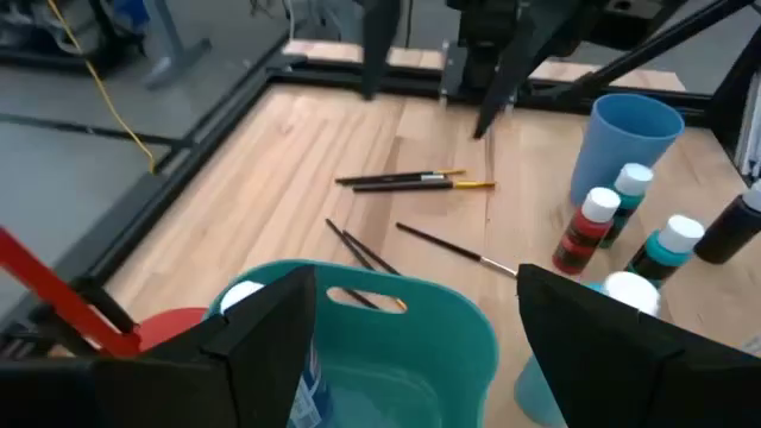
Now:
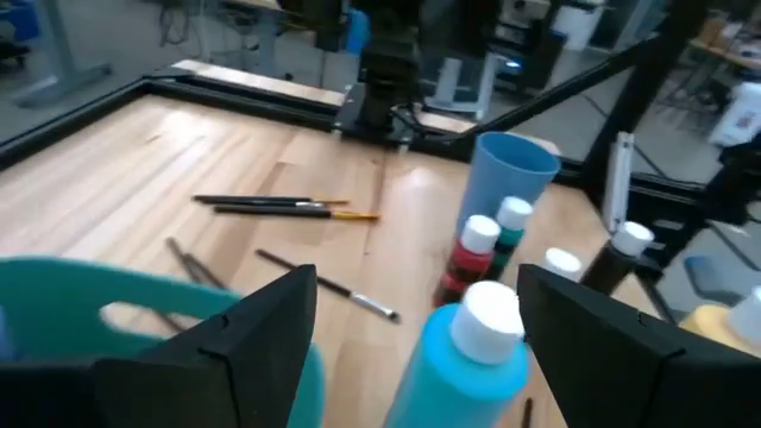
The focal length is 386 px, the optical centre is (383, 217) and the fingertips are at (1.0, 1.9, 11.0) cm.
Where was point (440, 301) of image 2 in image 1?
[562, 262]
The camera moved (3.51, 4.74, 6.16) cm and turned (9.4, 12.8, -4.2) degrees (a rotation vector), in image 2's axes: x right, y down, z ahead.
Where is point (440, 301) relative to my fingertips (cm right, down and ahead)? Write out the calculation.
Match in image 1: (562, 262)
Lens distortion: small
With the camera's turn undone = (562, 262) rotated by (-9.4, -12.8, 4.2) degrees = (464, 332)
Parallax in y = 332 − 301 = 31 px
Pixels from centre = 332 − 217 = 115 px
Depth = (focal length × move down − pixels from centre × move ahead) / parallax = (386 × 4.74 − 115 × 6.16) / 31 = (1829.64 − 708.4) / 31 = 1121.24 / 31 = 36.2 cm
Right of the camera = (x − centre x) × depth / focal length = (440 − 383) × 36.2 / 386 = 5.3 cm
Down from the camera = (y − centre y) × depth / focal length = (301 − 217) × 36.2 / 386 = 7.9 cm
Offset = (right, down, depth) − fingertips = (5.3, 7.9, 36.2) − (1.0, 1.9, 11.0) = (4.3, 6.0, 25.2) cm
Between the fingers? no
